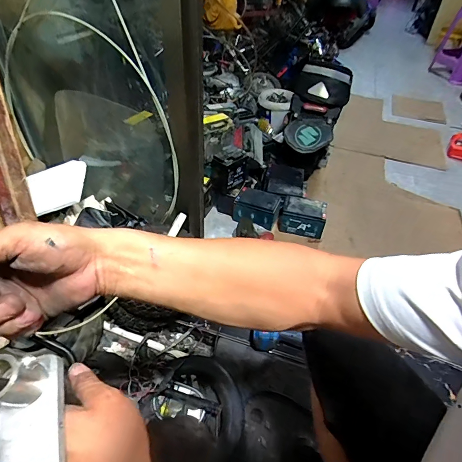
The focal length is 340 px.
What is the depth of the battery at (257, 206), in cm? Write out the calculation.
Edge pixels: (234, 201), (278, 214)
Real size ≈ 17.1 cm
Size in the image = √((278 - 234)² + (214 - 201)²) = 46 px
Depth = focal length · real size / size in the image = 340 · 17.1 / 46 = 126.4 cm
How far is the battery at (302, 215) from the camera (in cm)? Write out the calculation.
Edge pixels: (280, 212), (325, 222)
Real size ≈ 16.9 cm
Size in the image = √((325 - 280)² + (222 - 212)²) = 46 px
Depth = focal length · real size / size in the image = 340 · 16.9 / 46 = 124.9 cm
